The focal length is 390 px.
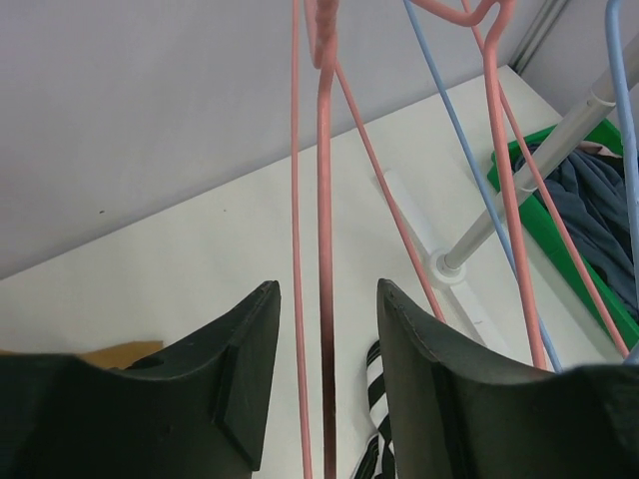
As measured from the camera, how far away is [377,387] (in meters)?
0.485

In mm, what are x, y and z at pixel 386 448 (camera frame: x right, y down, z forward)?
(72, 240, 447)

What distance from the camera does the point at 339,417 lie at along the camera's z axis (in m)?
0.493

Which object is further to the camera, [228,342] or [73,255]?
[73,255]

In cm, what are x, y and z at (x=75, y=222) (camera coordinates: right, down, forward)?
(-34.5, -2.5, 53.4)

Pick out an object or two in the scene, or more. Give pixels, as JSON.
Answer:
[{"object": "hanger", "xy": [324, 200]}]

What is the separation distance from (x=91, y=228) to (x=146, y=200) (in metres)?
0.086

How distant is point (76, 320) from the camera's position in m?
0.520

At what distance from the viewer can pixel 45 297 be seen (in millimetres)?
530

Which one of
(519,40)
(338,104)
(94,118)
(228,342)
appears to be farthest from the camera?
(519,40)

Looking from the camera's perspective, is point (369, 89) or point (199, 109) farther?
point (369, 89)

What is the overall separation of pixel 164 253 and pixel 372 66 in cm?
42.3

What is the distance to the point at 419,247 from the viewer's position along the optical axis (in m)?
0.598

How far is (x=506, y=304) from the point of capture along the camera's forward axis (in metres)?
0.577

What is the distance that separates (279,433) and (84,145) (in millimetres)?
414

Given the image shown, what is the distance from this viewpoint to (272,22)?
0.442 m

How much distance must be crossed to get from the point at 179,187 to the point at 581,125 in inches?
20.12

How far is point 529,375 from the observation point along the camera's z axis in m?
0.066
